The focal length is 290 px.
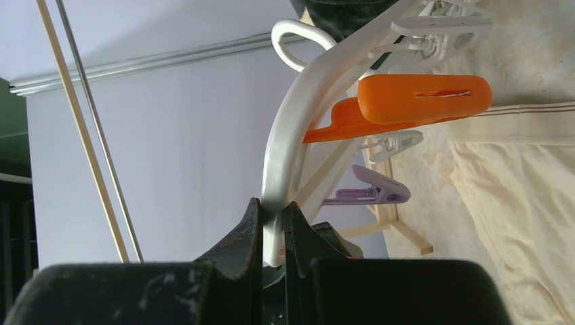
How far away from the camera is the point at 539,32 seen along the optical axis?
0.249 m

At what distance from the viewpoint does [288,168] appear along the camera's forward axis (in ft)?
0.408

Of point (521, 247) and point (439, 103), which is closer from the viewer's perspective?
point (439, 103)

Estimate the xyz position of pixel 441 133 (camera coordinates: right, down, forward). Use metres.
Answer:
(0.220, -0.044, 0.418)

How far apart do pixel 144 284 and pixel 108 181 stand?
79.4cm

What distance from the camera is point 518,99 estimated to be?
0.282 m

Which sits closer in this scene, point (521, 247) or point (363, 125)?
point (363, 125)

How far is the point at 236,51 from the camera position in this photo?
2.912 ft

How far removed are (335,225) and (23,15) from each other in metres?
0.884

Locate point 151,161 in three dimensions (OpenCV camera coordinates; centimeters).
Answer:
(-39.0, -0.9, 83.7)

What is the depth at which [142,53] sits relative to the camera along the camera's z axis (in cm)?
85.5

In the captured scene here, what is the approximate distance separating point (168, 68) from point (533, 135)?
0.888 meters

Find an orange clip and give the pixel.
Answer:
(420, 97)

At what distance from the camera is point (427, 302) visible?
31mm

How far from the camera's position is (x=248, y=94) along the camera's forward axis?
869mm

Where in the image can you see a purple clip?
(370, 193)

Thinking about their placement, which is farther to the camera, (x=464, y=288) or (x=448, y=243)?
(x=448, y=243)

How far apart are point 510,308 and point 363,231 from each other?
0.303 meters

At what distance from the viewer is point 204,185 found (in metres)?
0.826
